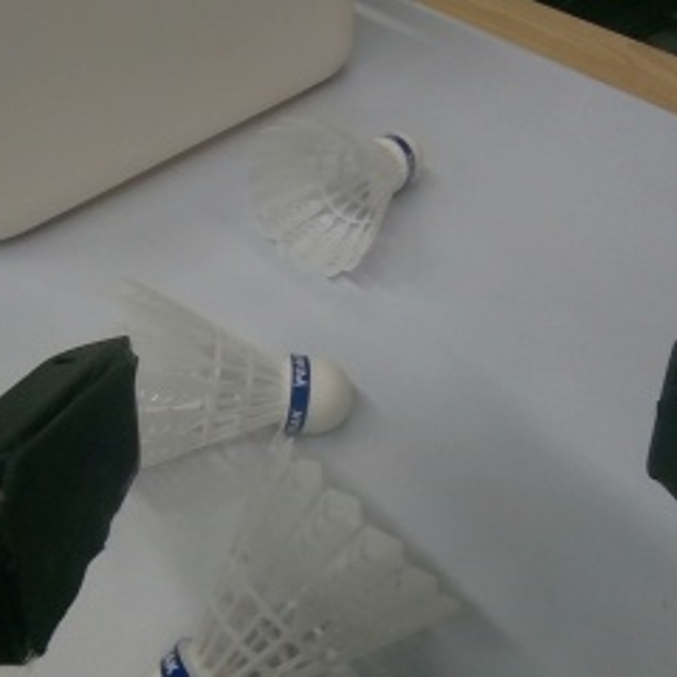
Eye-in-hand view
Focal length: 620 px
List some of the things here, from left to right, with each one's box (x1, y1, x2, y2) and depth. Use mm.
- white shuttlecock: [124, 282, 353, 468]; 179 mm
- white shuttlecock: [155, 440, 457, 677]; 139 mm
- white shuttlecock: [251, 118, 420, 276]; 277 mm

